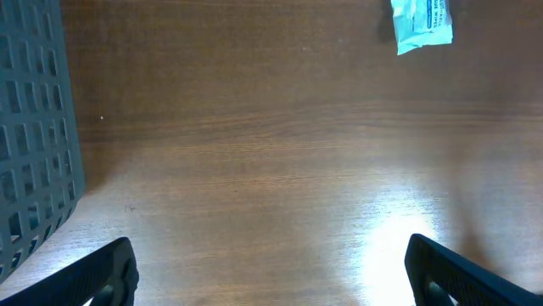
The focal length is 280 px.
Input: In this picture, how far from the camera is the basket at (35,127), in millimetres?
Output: about 269 millimetres
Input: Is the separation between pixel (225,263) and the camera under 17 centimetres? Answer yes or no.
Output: no
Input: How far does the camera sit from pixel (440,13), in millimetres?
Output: about 337 millimetres
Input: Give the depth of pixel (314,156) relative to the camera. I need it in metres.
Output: about 0.394 metres
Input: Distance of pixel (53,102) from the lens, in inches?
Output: about 12.0 inches
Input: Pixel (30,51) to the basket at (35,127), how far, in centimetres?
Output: about 7.4 centimetres
